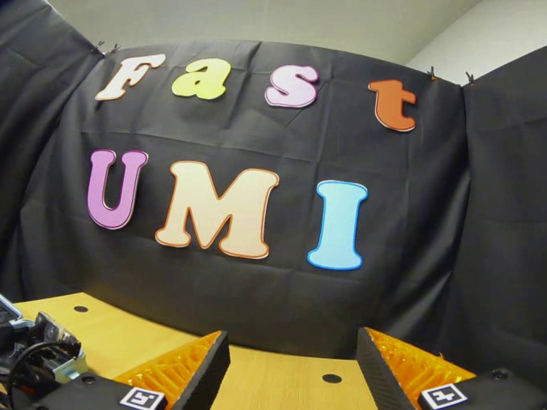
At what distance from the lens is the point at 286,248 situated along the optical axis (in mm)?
796

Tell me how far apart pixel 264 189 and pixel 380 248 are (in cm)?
43.9

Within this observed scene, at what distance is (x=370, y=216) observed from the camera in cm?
81.6

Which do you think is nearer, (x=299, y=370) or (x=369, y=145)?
(x=299, y=370)

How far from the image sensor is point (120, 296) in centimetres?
78.8

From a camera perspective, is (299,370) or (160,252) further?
(160,252)

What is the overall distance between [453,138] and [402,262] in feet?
2.106

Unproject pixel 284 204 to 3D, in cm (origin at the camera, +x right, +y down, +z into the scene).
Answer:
(3.6, -0.2, 83.2)

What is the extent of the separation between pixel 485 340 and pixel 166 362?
0.923 meters

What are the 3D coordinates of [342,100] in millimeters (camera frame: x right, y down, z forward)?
(264, -478, 933)

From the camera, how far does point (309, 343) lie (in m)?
0.732

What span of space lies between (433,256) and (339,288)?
38.1cm

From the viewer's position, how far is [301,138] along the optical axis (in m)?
0.892

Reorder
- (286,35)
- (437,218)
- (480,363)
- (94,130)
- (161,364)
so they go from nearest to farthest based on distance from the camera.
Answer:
1. (161,364)
2. (480,363)
3. (437,218)
4. (94,130)
5. (286,35)

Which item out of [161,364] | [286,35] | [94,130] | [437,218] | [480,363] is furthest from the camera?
[286,35]

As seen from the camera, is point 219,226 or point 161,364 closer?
point 161,364

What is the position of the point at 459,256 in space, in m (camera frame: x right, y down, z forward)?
(0.699, 0.213, 0.783)

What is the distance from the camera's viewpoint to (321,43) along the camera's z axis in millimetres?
2318

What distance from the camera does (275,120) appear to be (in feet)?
2.999

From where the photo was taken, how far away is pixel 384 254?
2.561 feet

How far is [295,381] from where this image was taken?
1.843ft

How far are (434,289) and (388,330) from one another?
24.8 centimetres

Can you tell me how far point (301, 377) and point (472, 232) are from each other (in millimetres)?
821
